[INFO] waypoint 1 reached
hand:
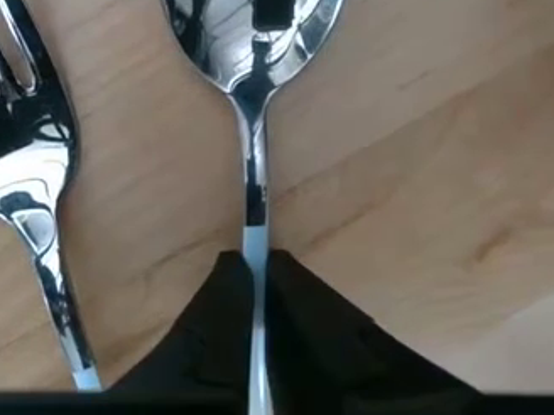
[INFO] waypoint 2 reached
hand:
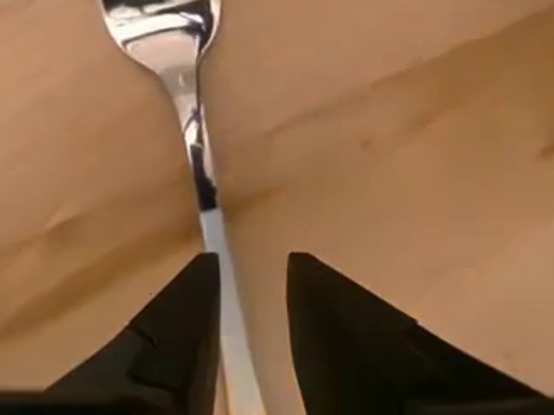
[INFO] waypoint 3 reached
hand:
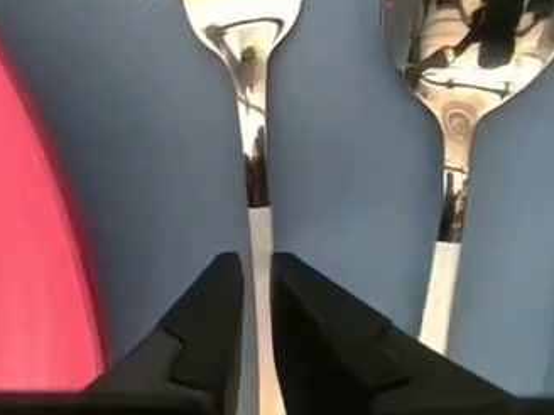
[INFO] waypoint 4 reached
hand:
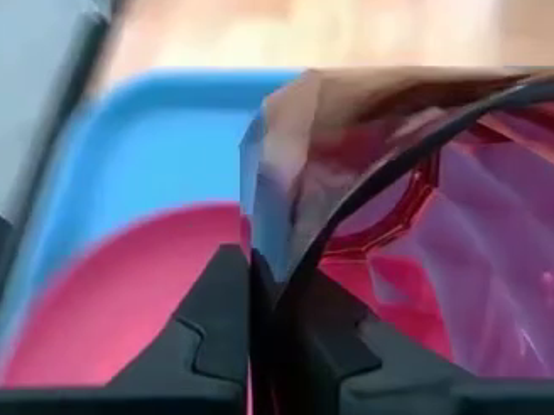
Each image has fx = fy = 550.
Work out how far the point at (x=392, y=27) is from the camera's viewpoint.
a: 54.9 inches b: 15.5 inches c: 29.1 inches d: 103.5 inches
b
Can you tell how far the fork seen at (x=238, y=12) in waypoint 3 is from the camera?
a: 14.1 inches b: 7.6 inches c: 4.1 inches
c
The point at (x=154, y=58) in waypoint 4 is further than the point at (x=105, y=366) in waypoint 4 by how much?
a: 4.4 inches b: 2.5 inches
a
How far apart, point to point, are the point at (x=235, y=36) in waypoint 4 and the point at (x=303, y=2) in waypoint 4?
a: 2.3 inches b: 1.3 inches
a
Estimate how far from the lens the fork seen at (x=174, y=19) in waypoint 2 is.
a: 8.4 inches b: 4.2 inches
b
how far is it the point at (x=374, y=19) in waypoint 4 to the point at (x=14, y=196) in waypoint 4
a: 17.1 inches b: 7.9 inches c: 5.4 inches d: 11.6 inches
d
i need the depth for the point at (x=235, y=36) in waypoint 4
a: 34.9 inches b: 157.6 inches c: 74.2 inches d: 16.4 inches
d
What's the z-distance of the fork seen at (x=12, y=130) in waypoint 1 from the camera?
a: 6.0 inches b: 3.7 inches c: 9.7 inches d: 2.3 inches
b
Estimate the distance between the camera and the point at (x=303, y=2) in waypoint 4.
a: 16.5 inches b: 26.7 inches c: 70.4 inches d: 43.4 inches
a
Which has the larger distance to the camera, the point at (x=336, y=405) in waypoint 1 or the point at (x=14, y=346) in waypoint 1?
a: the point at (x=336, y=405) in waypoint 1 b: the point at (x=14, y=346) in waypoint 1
b
